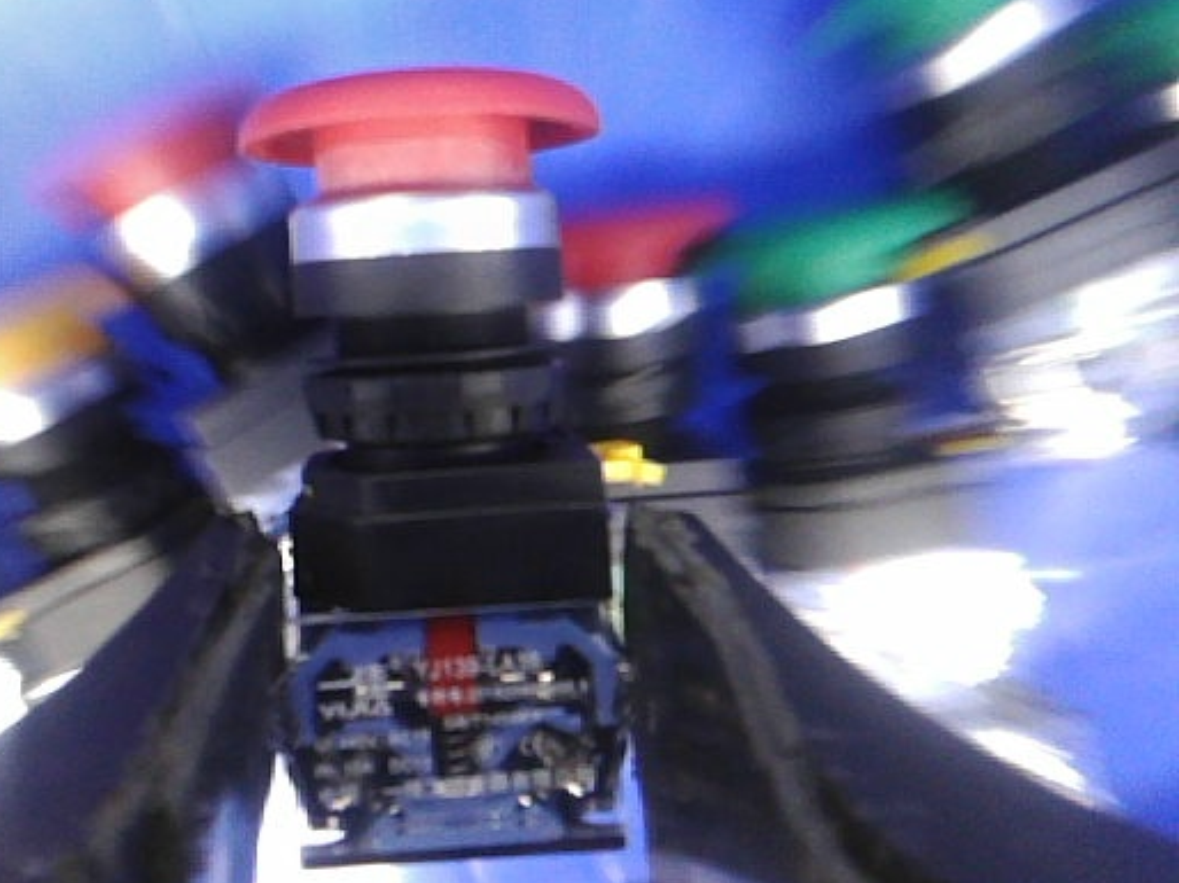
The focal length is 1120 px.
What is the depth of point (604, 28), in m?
0.22
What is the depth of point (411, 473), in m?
0.11
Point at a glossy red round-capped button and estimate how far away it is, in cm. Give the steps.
Pixel: (436, 124)
Opposite edges: (241, 137), (596, 122)
Size in the image = sqrt((596 - 241)^2 + (137 - 122)^2) = 355 px
Physical size: about 3.6 cm
Depth = focal length * physical size / size in the image = 1120 * 3.6 / 355 = 11.4 cm
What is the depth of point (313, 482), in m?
0.11
